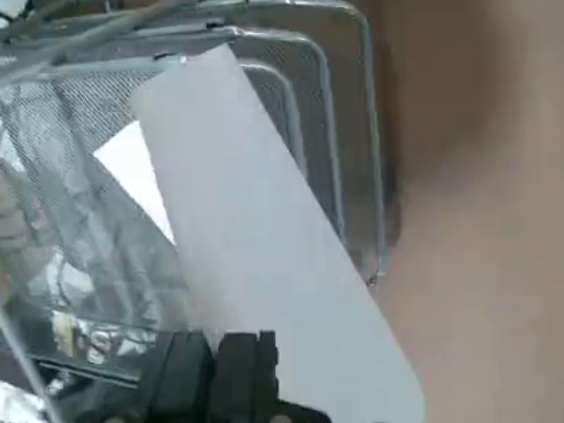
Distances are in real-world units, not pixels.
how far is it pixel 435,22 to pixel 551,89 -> 9.5 cm.
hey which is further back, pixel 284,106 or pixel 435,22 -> Pixel 435,22.
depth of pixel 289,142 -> 31.4 cm.
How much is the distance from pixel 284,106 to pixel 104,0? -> 25.9 cm.
